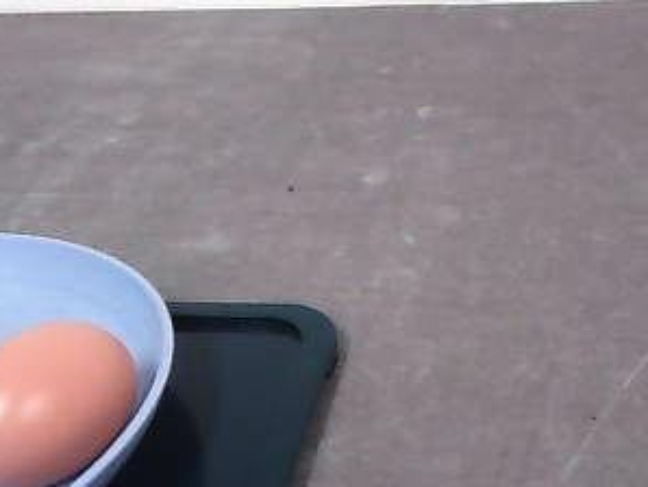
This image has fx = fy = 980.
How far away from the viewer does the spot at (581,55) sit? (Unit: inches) 23.8 in
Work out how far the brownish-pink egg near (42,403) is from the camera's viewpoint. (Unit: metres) 0.283 m
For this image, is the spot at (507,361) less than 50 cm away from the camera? yes
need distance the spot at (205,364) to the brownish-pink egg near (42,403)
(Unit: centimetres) 8.0 cm
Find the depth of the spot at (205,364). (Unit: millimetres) 354 mm
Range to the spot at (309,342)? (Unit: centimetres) 35.2 cm
